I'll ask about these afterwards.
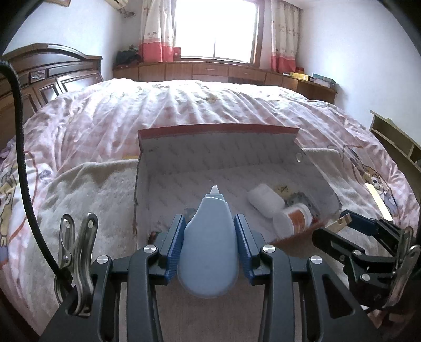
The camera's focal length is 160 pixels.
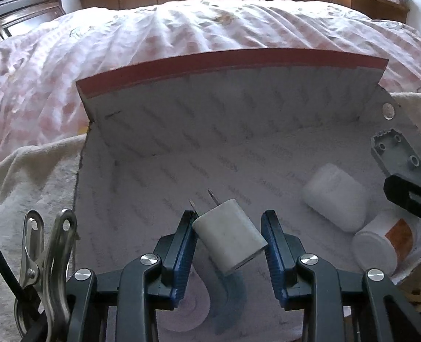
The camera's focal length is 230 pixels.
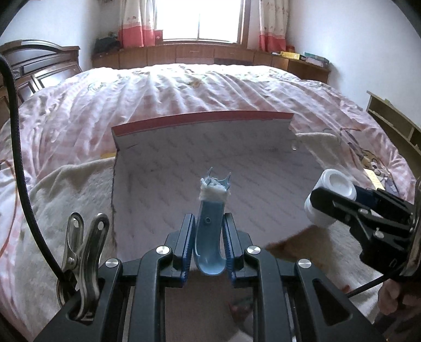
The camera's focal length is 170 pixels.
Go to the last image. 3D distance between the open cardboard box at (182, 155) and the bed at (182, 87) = 29.2 cm.
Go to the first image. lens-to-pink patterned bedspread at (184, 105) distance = 43.8 cm.
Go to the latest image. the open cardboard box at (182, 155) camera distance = 24.9 cm.
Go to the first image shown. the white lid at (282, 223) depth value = 18.6 cm.
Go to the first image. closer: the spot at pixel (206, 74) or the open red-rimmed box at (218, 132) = The open red-rimmed box at (218, 132).
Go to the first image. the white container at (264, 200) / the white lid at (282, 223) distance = 4.6 cm.
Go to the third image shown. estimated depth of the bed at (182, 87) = 43.9 cm.
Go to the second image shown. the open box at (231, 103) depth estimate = 17.5 cm.
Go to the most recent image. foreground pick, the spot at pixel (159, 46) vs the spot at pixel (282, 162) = The spot at pixel (282, 162).
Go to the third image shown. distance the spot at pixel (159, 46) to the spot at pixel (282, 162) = 225.4 cm.
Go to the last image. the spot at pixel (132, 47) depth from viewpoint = 159.9 cm.
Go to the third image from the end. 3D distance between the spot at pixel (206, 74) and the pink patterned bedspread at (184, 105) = 197.1 cm.
